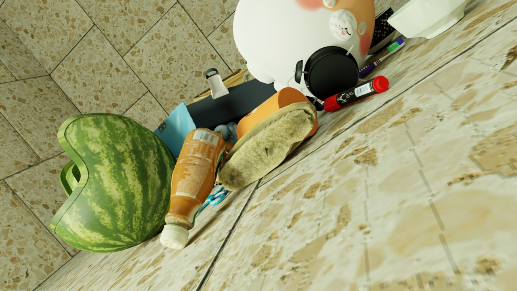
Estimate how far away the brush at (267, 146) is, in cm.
49.8
